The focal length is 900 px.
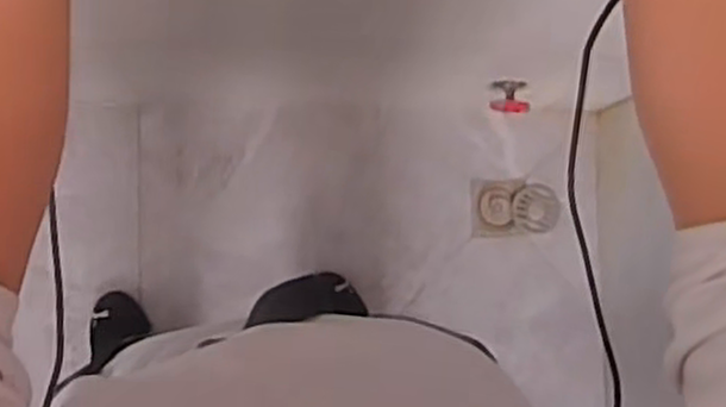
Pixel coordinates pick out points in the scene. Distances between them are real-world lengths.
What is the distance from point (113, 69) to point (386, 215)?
1.689ft

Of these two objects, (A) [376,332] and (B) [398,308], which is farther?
(B) [398,308]

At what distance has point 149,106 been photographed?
1.493 m

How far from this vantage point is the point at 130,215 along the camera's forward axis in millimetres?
1506

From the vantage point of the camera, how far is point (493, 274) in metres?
1.596

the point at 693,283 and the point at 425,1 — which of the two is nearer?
the point at 693,283

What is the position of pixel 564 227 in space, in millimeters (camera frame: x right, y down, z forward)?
(360, 44, 1594)

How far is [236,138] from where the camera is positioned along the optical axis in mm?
1507

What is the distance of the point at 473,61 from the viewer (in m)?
1.540

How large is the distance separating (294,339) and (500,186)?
106.8 centimetres

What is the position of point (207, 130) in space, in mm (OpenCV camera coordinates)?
(-260, -122, 1505)

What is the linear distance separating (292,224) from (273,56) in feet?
0.921

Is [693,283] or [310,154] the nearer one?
[693,283]

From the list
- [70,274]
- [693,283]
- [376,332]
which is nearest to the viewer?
[693,283]

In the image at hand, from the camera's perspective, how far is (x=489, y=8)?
4.944ft

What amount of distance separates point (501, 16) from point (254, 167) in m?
0.488

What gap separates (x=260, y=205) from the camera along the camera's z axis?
150.7 cm

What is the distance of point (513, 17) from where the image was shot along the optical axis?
1.513 meters

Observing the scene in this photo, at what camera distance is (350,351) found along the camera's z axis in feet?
1.888

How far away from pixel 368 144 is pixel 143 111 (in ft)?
1.246

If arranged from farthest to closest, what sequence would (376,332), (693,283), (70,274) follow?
(70,274) → (376,332) → (693,283)

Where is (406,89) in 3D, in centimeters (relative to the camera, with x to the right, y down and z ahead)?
(7.4, -19.5, 153.7)

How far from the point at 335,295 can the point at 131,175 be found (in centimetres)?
39.7
